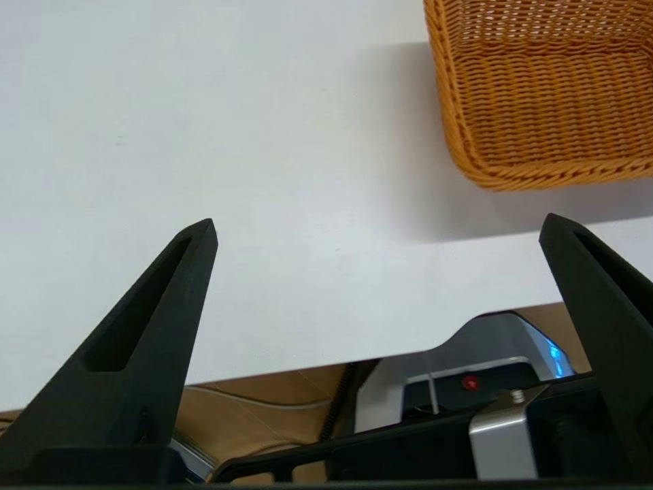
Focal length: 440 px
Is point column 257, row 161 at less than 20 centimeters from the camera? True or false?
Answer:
false
